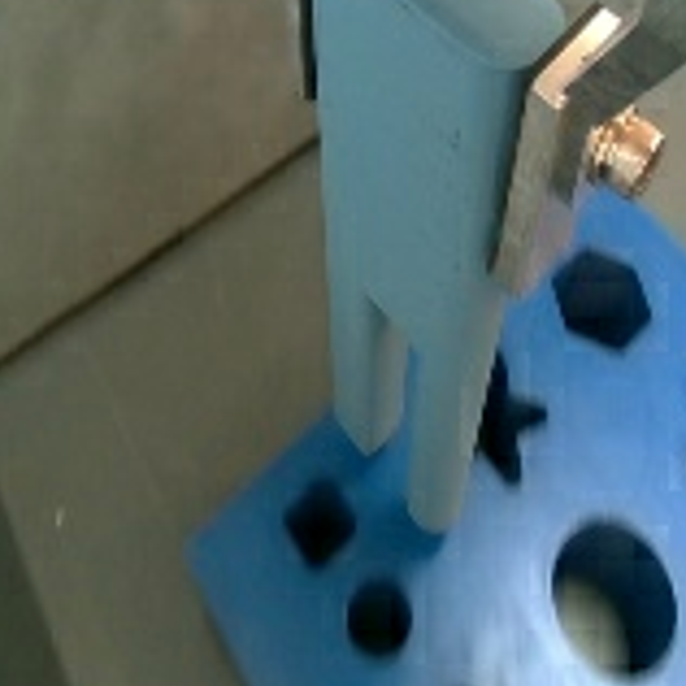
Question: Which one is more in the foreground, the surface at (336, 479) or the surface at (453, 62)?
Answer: The surface at (453, 62)

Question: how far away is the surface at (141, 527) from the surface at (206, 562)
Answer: About 0.071 m

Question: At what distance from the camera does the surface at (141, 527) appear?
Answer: About 0.307 m

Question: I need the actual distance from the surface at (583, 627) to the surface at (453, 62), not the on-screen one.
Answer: About 0.215 m

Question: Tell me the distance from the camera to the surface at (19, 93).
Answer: About 0.321 m

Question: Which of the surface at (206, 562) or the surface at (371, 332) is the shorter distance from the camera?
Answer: The surface at (371, 332)

